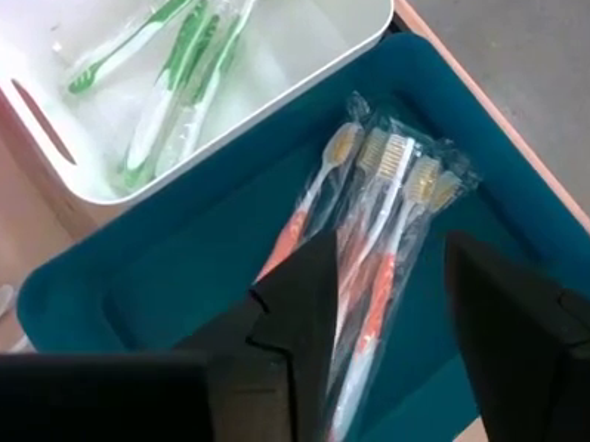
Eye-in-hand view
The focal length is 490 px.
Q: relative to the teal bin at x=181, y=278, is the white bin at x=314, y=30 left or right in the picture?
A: right
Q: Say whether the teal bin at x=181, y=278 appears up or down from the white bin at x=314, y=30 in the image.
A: down
